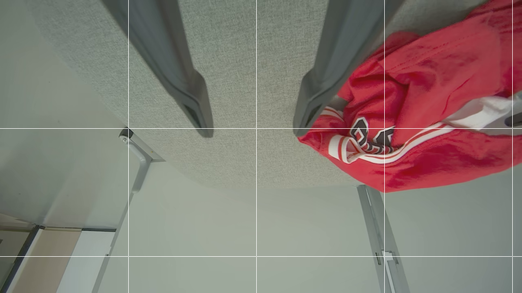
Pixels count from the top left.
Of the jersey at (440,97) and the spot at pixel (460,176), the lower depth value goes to the jersey at (440,97).
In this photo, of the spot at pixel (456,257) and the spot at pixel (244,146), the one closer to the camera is the spot at pixel (244,146).
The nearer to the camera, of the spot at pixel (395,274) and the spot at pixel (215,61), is the spot at pixel (215,61).
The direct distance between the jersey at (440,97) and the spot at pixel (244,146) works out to 24.8 cm.
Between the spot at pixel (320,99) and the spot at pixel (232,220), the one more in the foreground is the spot at pixel (320,99).
